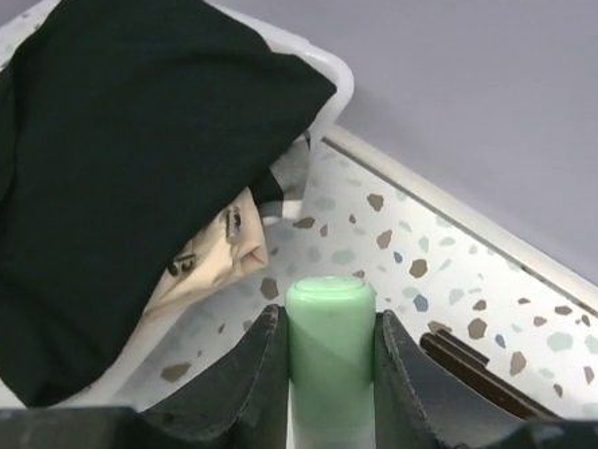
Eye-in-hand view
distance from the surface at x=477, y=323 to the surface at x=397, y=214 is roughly 123 millimetres
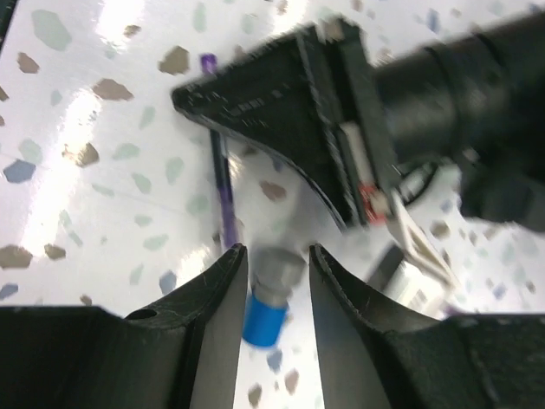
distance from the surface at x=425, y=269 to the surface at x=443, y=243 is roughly 155 millimetres
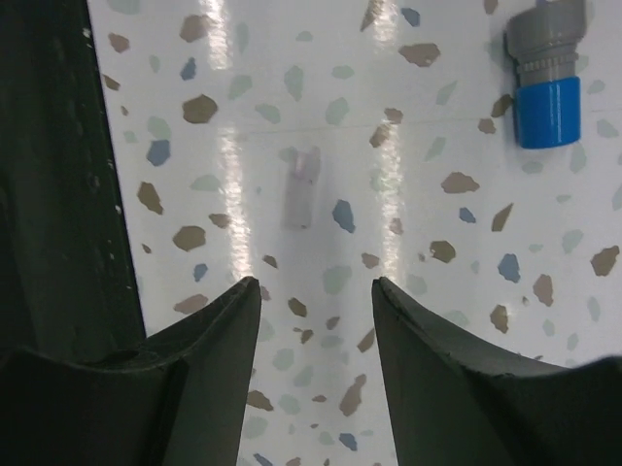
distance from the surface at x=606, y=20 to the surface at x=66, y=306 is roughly 335 millimetres
